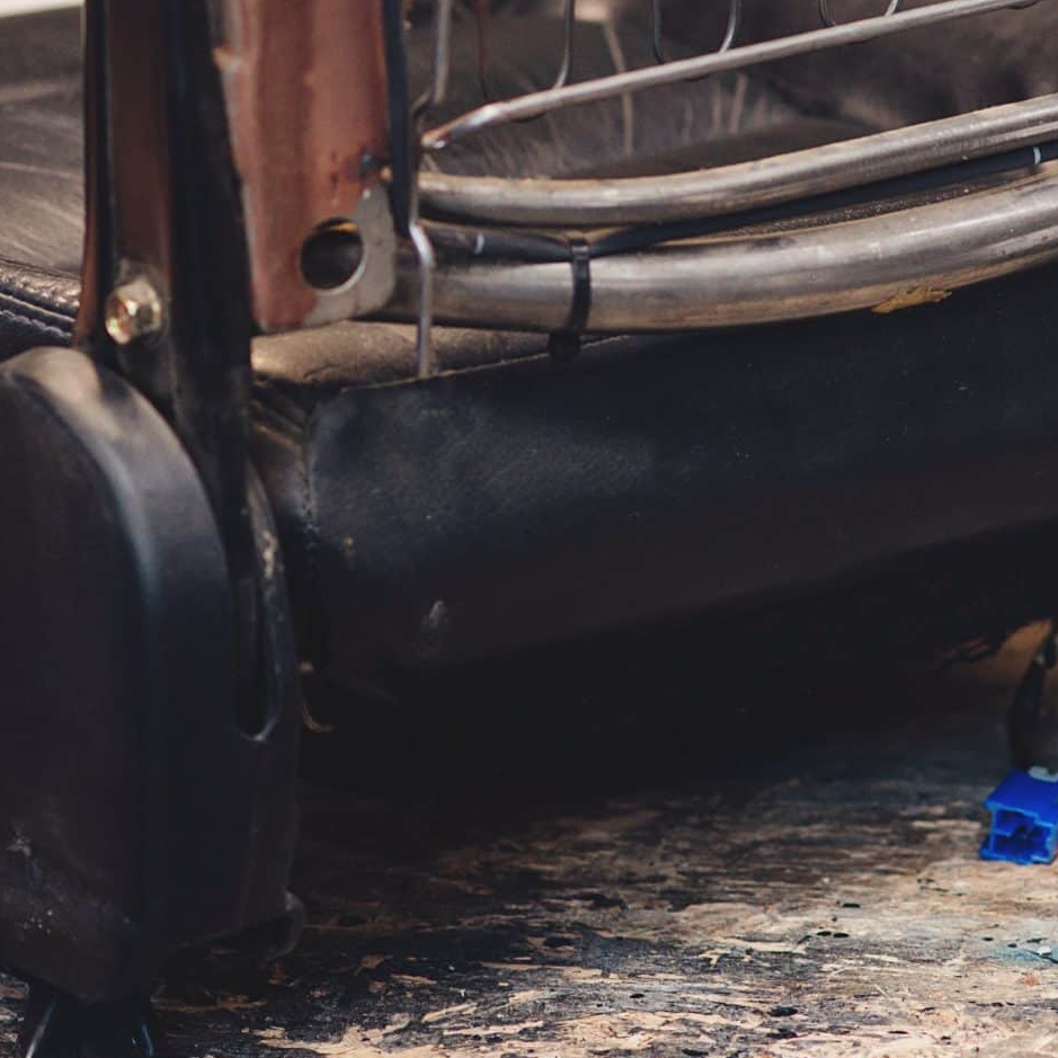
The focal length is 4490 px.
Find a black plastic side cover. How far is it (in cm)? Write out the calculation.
Pixel: (83, 678)
Edges: (8, 362), (152, 979)
Size in the image = √((152 - 8)² + (979 - 362)²) = 634 px
Actual size ≈ 15.6 cm
Depth = focal length · actual size / size in the image = 4490 · 15.6 / 634 = 110.5 cm
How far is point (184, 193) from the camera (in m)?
1.079
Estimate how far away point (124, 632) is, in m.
1.078
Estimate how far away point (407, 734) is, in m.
1.200
